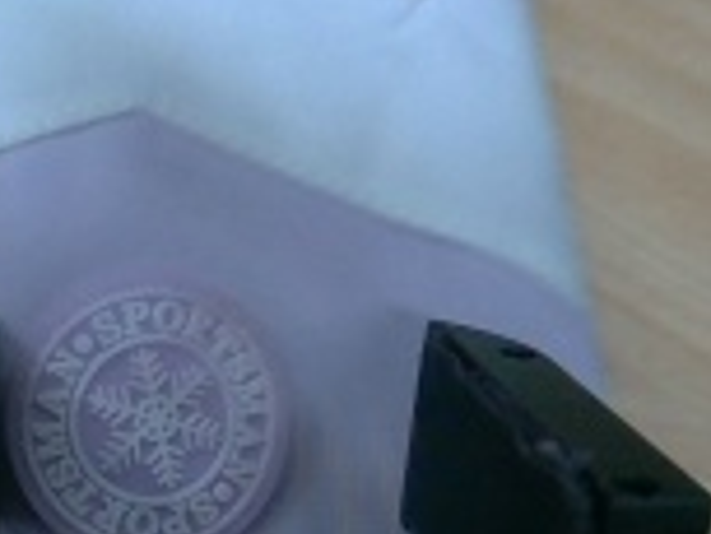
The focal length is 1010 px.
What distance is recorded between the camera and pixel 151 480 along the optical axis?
3.56 inches

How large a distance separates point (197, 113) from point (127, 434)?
0.031 meters

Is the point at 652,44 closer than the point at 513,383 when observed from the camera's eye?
No

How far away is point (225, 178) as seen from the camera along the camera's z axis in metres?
0.097

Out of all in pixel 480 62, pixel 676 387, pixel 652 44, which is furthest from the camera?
pixel 652 44

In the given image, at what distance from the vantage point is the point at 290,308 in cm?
9.8

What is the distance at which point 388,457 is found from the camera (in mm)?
101

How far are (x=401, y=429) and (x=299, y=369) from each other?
13 mm

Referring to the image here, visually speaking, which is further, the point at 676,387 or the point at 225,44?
the point at 676,387

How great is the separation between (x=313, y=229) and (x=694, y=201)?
0.296 ft

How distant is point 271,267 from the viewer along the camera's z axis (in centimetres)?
9.7

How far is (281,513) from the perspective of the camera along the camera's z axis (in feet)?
0.309

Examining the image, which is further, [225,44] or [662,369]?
[662,369]

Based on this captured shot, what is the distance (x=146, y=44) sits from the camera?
9.9 cm

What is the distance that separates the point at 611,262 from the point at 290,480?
82mm

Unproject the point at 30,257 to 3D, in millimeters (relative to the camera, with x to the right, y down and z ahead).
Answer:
(-30, -1, 90)

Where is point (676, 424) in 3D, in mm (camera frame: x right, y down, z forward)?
(43, 22, 154)

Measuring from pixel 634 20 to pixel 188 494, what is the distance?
4.96 inches

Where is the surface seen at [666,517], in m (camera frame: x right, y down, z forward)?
(0.020, 0.017, 0.072)

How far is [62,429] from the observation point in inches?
3.52

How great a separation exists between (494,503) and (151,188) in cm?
4.1

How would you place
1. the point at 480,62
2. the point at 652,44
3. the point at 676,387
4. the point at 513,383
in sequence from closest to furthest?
the point at 513,383 < the point at 480,62 < the point at 676,387 < the point at 652,44

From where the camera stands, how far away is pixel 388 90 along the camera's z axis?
0.352 feet
